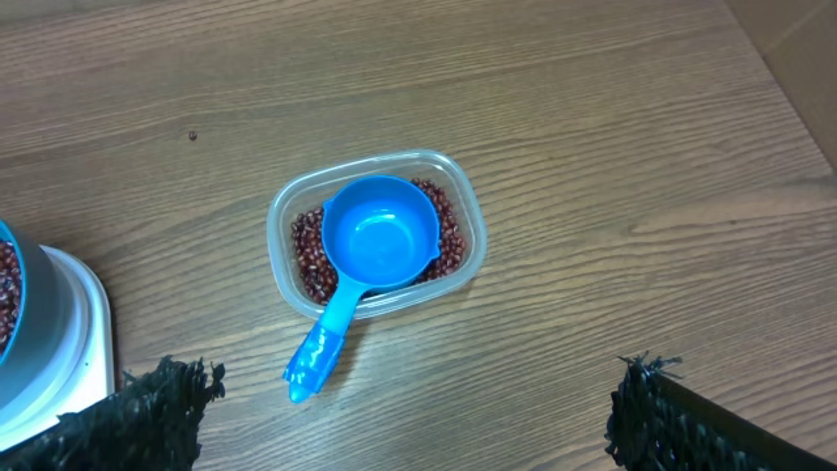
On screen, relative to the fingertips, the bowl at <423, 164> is higher.
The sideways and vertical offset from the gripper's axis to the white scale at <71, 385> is 25.5 cm left and 16.0 cm down.
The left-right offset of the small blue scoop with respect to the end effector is 3.1 cm left.
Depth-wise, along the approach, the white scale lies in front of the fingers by 16.2 cm.
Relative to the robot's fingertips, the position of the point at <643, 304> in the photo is higher.
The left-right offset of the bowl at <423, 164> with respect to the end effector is 0.5 cm right.
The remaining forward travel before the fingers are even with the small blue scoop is 26.0 cm.
